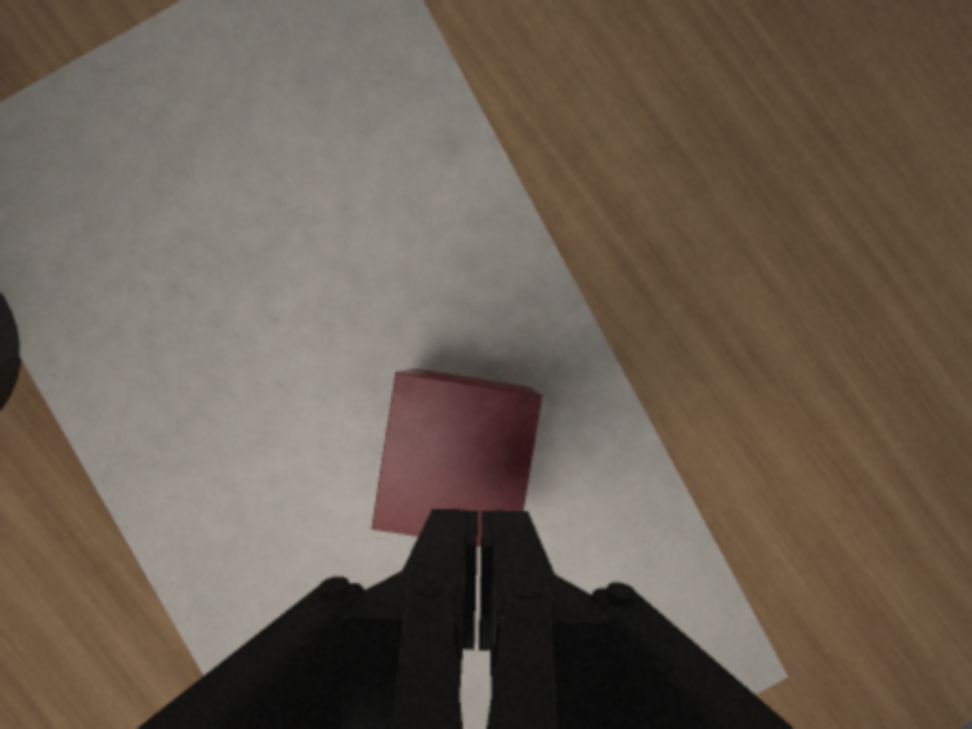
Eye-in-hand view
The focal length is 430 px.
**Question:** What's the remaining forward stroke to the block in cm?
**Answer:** ~4.4 cm

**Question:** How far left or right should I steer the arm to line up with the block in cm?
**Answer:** Left: 0.9 cm

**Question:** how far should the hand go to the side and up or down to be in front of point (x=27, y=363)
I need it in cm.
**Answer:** Left: 20.5 cm, up: 4.4 cm

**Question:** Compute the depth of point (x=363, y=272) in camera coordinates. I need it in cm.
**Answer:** ~19.2 cm

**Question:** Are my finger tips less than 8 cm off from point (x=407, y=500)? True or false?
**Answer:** True

